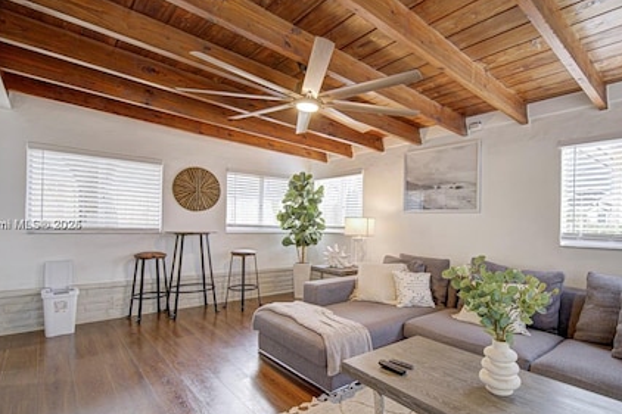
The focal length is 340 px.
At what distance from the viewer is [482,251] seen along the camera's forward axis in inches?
136

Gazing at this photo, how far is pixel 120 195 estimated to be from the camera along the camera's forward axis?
15.6 ft

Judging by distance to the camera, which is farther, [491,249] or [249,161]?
[249,161]

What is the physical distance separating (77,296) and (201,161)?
2.23m

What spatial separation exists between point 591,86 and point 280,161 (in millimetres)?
4520

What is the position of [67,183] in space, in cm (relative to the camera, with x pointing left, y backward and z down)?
(272, -448, -24)

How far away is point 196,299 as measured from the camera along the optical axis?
5.15m

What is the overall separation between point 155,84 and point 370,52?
1917mm

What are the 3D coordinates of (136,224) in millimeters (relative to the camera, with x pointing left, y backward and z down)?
(2167, -4839, 261)

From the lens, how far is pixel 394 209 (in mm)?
4590

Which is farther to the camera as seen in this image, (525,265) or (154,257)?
(154,257)

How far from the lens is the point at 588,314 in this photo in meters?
2.18

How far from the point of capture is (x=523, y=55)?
2325mm

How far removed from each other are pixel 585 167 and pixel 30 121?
5738 mm

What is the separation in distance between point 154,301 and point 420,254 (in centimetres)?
359

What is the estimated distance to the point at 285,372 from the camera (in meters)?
2.85

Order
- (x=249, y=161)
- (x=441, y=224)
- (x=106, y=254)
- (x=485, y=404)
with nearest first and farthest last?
(x=485, y=404)
(x=441, y=224)
(x=106, y=254)
(x=249, y=161)

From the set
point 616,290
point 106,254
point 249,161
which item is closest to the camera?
point 616,290

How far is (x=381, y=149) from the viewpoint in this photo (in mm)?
4725

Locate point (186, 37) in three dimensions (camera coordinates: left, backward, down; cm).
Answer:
(83, -269, -120)

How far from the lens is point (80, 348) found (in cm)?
357

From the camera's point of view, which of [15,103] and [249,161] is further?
[249,161]

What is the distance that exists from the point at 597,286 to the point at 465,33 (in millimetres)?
2100
